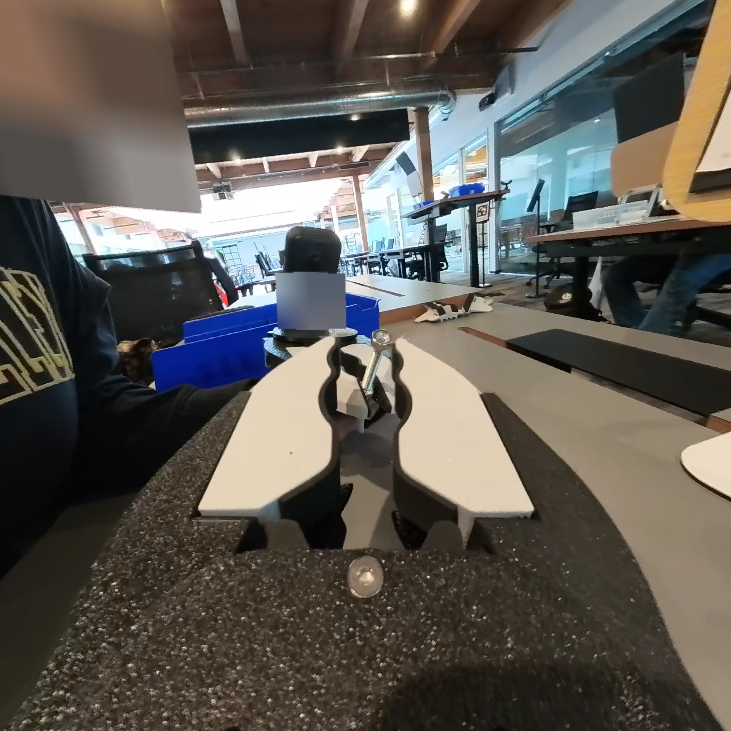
<question>What's the distance from my viewpoint to point 553,223 in centimetres?</question>
<answer>399.5</answer>
<question>What's the distance from my viewpoint to point 8,408 in centimetres?</question>
<answer>19.8</answer>
<question>What's the distance from my viewpoint to point 357,504 in centimetres?</question>
<answer>22.1</answer>
